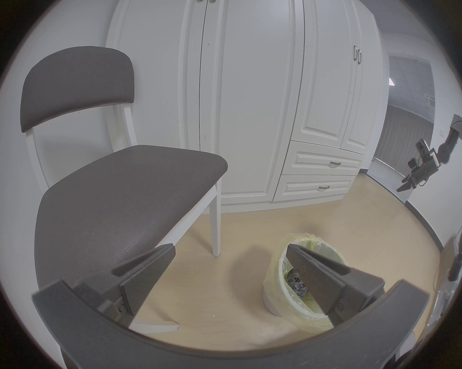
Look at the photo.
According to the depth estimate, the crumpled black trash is 29.3cm from the camera.
